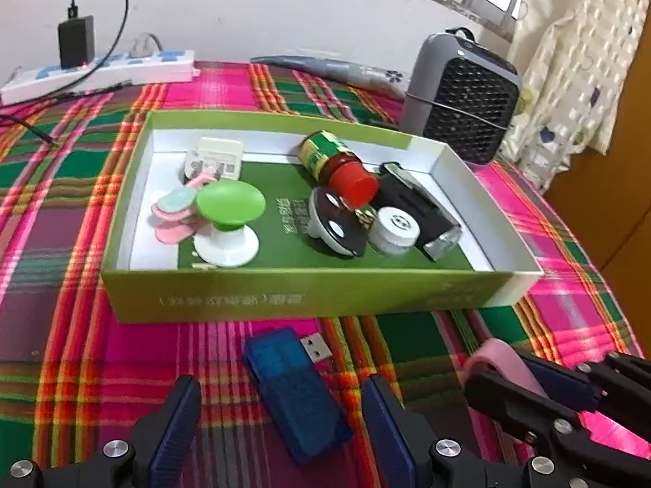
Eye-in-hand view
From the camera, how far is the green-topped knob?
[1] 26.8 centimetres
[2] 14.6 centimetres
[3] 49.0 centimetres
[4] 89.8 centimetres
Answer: [2] 14.6 centimetres
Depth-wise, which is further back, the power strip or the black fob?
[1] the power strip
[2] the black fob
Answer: [1] the power strip
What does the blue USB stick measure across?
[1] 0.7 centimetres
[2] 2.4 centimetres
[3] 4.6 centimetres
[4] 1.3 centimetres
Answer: [2] 2.4 centimetres
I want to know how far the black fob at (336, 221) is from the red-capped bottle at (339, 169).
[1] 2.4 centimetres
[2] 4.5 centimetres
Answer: [2] 4.5 centimetres
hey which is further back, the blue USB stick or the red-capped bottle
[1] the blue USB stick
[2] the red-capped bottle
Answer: [2] the red-capped bottle
